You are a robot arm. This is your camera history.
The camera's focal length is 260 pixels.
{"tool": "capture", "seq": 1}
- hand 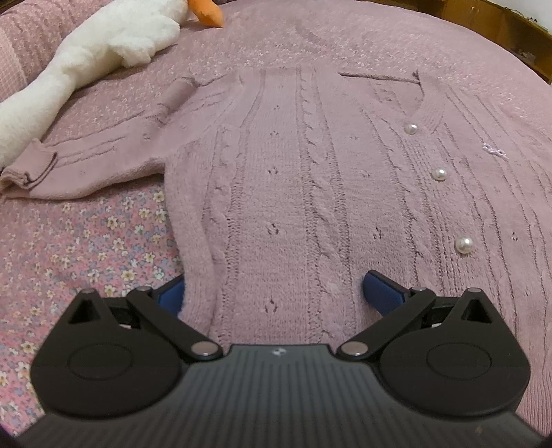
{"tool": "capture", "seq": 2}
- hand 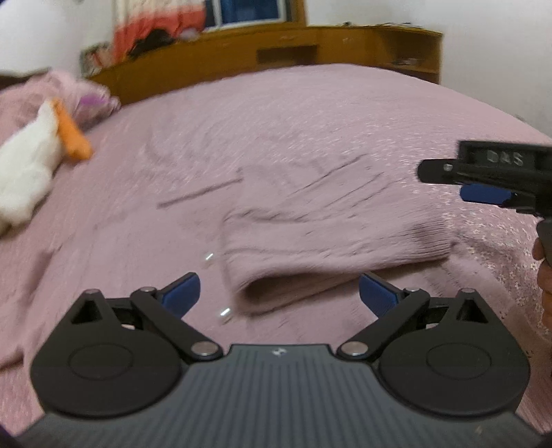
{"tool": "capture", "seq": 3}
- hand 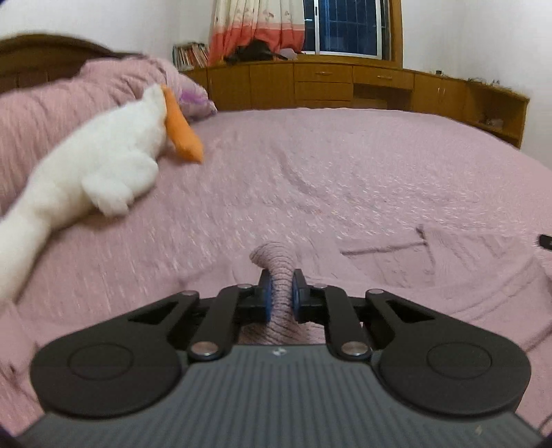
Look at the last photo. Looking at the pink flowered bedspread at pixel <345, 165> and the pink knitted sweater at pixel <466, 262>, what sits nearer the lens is the pink knitted sweater.
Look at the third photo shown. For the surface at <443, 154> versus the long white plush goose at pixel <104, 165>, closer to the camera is the long white plush goose at pixel <104, 165>.
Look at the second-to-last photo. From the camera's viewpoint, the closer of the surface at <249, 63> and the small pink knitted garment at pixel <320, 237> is the small pink knitted garment at pixel <320, 237>.
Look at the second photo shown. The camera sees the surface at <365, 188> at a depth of 0.301 metres.
